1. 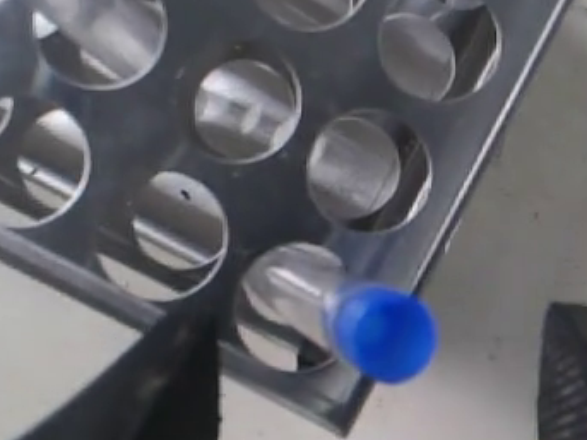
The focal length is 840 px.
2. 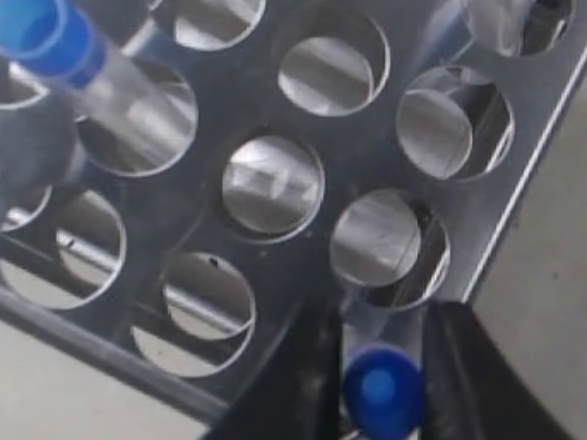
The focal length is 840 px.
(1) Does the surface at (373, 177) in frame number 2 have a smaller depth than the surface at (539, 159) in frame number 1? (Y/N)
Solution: Y
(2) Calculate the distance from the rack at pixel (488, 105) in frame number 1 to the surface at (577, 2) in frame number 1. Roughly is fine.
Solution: 11 cm
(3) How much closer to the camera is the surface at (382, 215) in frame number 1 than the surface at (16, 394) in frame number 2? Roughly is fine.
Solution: 9 cm
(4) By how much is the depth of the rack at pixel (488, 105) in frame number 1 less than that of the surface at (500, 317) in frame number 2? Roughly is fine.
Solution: 10 cm
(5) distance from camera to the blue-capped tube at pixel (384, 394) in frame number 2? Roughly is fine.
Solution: 11 cm
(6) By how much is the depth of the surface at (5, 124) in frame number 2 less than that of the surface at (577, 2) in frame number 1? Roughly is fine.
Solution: 7 cm
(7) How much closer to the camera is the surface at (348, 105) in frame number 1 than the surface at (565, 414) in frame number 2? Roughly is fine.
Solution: 9 cm
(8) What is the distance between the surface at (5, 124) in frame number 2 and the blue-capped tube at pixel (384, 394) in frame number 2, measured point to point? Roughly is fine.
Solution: 9 cm
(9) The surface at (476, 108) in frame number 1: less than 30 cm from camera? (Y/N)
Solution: Y
